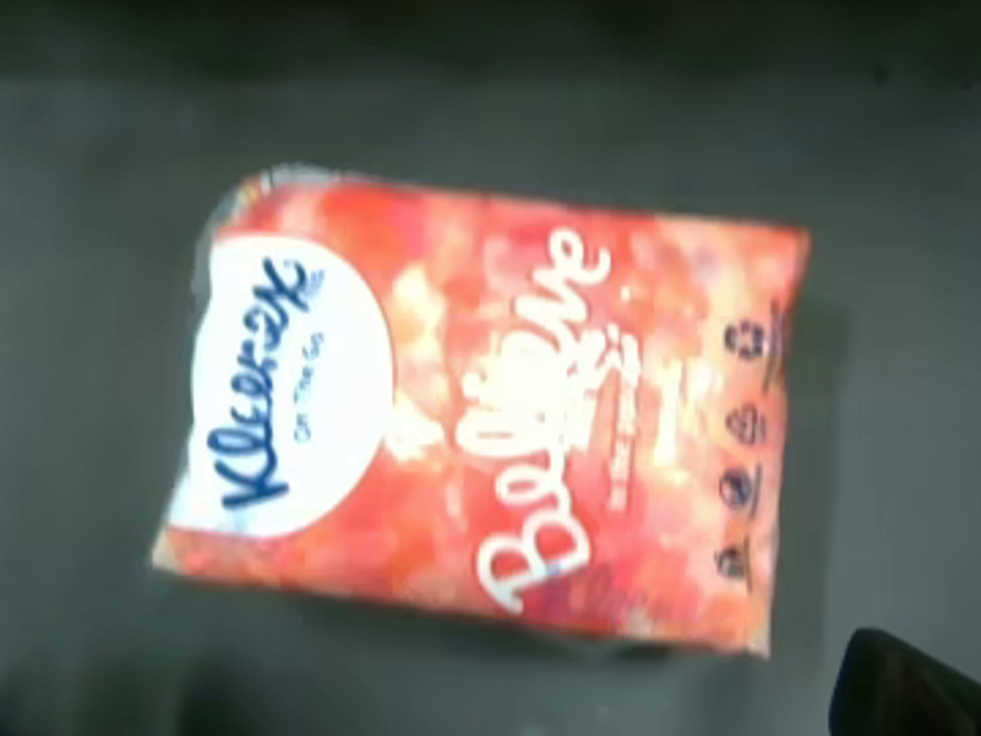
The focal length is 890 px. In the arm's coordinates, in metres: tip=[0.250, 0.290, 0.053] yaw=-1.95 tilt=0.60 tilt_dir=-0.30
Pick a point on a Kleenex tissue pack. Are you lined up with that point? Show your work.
Kleenex tissue pack: at (491, 434)
Going straight down, the gripper lands at: (398, 634)
Error right in the image ≈ 0.012 m
Error up in the image ≈ 0.027 m
Image right, in the arm's axes = (cos(yaw), sin(yaw)) = (cos(-1.95), sin(-1.95)) = (-0.370, -0.929)
Image up, in the arm's axes = (-sin(yaw), cos(yaw)) = (0.929, -0.370)
Move = error right × image right + error up × image up = 0.012 × (-0.370, -0.929) + 0.027 × (0.929, -0.370) = (0.021, -0.021) m
Goal = tip + move = (0.250, 0.290) + (0.021, -0.021) = (0.271, 0.269) m
Length of the move = √(0.021² + (-0.021)²) = 0.030 m
Lined up (within 0.02 m)? 0.030 ≥ 0.02, so no
